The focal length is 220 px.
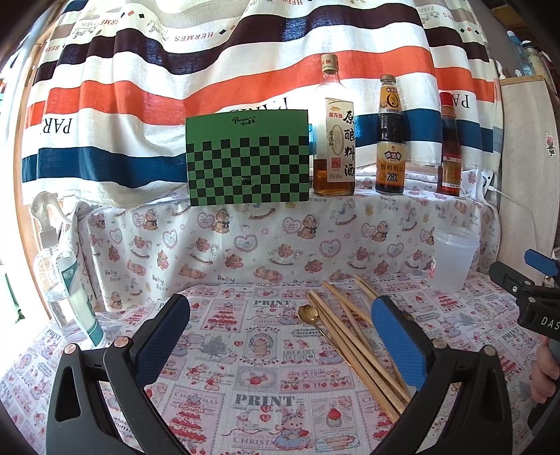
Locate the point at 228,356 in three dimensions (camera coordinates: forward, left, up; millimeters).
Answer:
(207, 56, -136)

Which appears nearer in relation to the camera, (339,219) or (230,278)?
(339,219)

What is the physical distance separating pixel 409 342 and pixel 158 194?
417 mm

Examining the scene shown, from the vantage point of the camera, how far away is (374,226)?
13.51 inches

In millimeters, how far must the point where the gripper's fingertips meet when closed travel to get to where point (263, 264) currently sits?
221

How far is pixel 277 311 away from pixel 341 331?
96 mm

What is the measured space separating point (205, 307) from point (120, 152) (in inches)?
12.40

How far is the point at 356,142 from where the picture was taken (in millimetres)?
373

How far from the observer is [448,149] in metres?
0.349

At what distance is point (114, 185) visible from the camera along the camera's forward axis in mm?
293

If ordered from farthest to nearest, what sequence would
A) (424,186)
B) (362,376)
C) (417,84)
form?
(424,186), (417,84), (362,376)

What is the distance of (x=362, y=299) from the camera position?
308mm

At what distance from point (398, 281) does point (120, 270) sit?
0.545 meters

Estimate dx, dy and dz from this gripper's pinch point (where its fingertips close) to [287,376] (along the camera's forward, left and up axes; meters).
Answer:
(0.050, -0.009, -0.108)

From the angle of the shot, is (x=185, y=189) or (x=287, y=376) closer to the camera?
(x=287, y=376)

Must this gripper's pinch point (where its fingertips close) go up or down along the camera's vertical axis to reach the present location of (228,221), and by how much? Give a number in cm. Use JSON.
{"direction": "up", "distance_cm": 5.3}

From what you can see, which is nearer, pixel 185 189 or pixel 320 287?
pixel 320 287

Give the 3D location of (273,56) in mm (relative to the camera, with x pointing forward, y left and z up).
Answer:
(313, 10, 346)

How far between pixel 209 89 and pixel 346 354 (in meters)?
0.441

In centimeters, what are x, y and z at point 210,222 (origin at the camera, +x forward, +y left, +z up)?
(32.3, 10.7, 1.7)

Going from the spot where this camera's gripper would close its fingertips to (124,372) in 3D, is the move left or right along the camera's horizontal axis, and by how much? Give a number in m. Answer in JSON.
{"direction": "left", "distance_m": 0.050}

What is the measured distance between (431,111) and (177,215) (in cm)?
49.4

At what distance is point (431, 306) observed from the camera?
0.852 ft

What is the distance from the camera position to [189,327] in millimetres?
250

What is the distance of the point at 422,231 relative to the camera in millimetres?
350

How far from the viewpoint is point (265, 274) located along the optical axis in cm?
36.2

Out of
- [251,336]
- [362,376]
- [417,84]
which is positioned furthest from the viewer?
[417,84]
